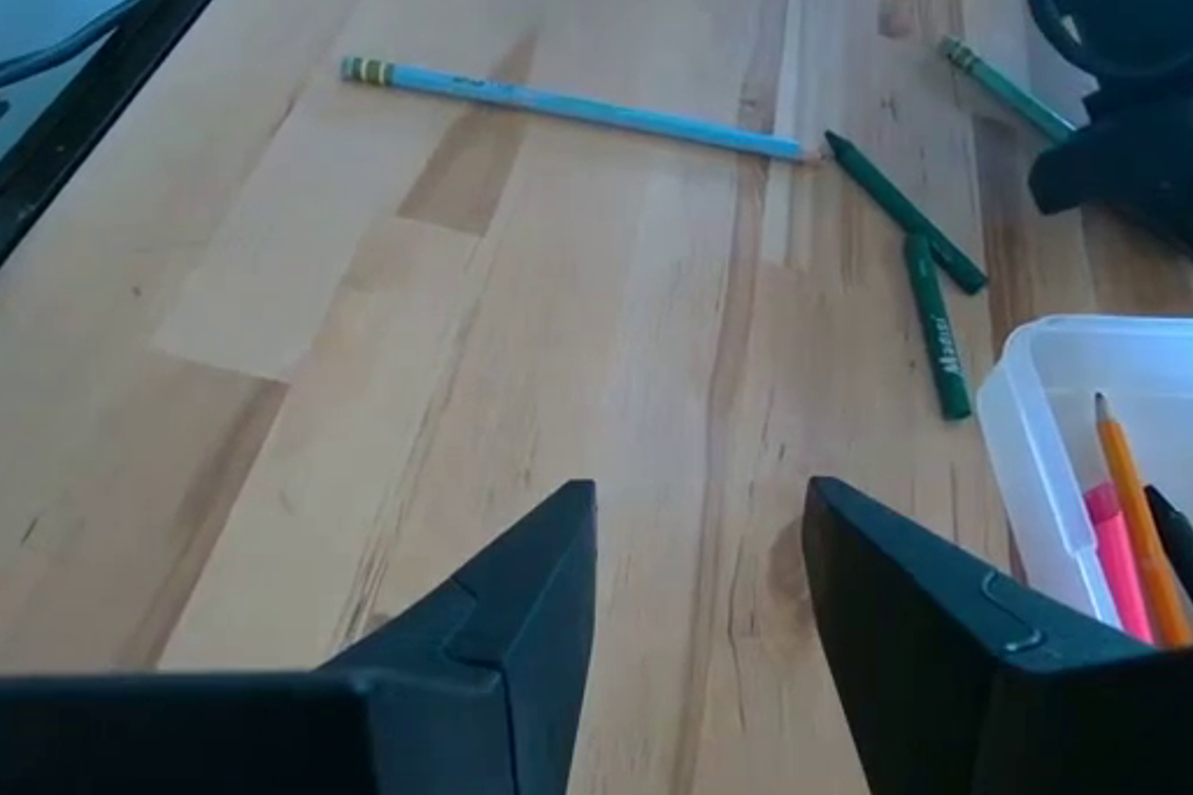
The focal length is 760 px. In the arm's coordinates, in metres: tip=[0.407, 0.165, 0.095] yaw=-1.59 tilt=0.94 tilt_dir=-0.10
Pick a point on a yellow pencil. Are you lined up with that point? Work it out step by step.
Yellow pencil: pixel (1161, 586)
Spot straight below the gripper: (631, 663)
Gap right in the image: about 0.156 m
Gap up in the image: about 0.024 m
Image right, in the arm's axes = (cos(yaw), sin(yaw)) = (cos(-1.59), sin(-1.59)) = (-0.019, -1.000)
Image up, in the arm's axes = (-sin(yaw), cos(yaw)) = (1.000, -0.019)
Move = gap right * image right + gap up * image up = 0.156 * (-0.019, -1.000) + 0.024 * (1.000, -0.019) = (0.021, -0.156) m
Goal = tip + move = (0.407, 0.165) + (0.021, -0.156) = (0.428, 0.009) m
Distance to move = sqrt(0.021^2 + (-0.156)^2) = 0.157 m
Lined up (within 0.02 m)? 0.157 >= 0.02, so no
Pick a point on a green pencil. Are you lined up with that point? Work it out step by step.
Green pencil: pixel (959, 268)
Spot straight below the gripper: (631, 663)
Gap right in the image: about 0.121 m
Gap up in the image: about 0.141 m
Image right, in the arm's axes = (cos(yaw), sin(yaw)) = (cos(-1.59), sin(-1.59)) = (-0.019, -1.000)
Image up, in the arm's axes = (-sin(yaw), cos(yaw)) = (1.000, -0.019)
Move = gap right * image right + gap up * image up = 0.121 * (-0.019, -1.000) + 0.141 * (1.000, -0.019) = (0.139, -0.124) m
Goal = tip + move = (0.407, 0.165) + (0.139, -0.124) = (0.546, 0.041) m
Distance to move = sqrt(0.139^2 + (-0.124)^2) = 0.186 m
Lined up (within 0.02 m)? 0.186 >= 0.02, so no
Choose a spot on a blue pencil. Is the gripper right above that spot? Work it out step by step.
Blue pencil: pixel (375, 73)
Spot straight below the gripper: (631, 663)
Gap right in the image: about -0.098 m
Gap up in the image: about 0.204 m
Image right, in the arm's axes = (cos(yaw), sin(yaw)) = (cos(-1.59), sin(-1.59)) = (-0.019, -1.000)
Image up, in the arm's axes = (-sin(yaw), cos(yaw)) = (1.000, -0.019)
Move = gap right * image right + gap up * image up = -0.098 * (-0.019, -1.000) + 0.204 * (1.000, -0.019) = (0.206, 0.094) m
Goal = tip + move = (0.407, 0.165) + (0.206, 0.094) = (0.613, 0.259) m
Distance to move = sqrt(0.206^2 + 0.094^2) = 0.226 m
Lined up (within 0.02 m)? 0.226 >= 0.02, so no
